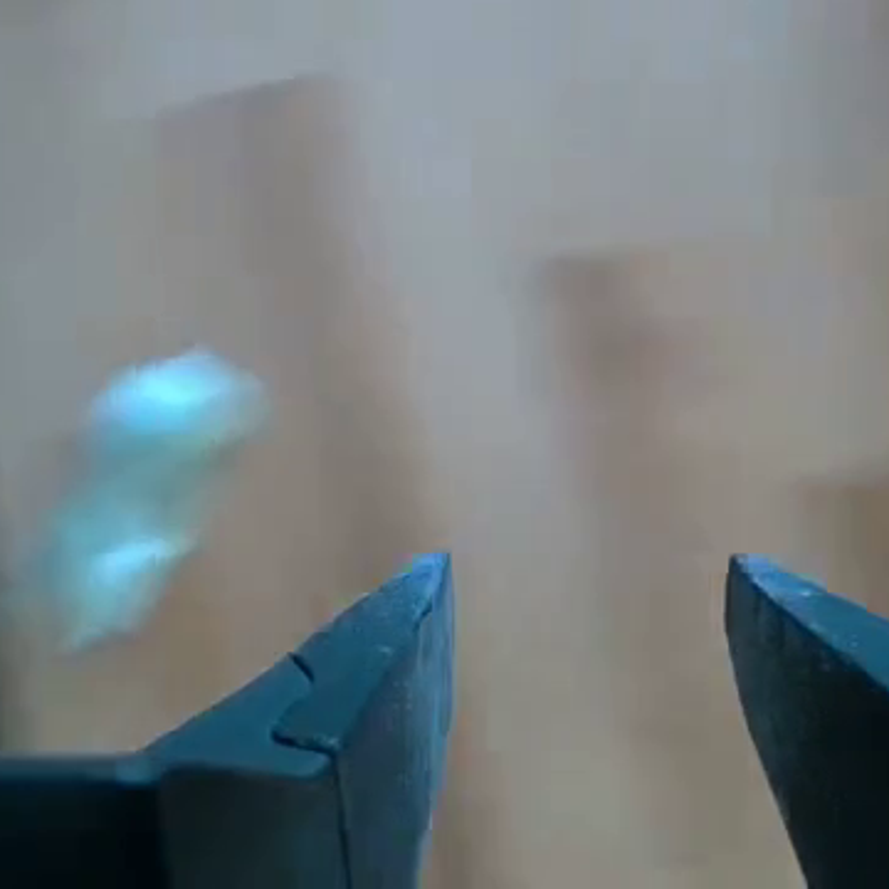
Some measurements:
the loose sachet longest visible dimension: 70 mm
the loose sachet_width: 29 mm
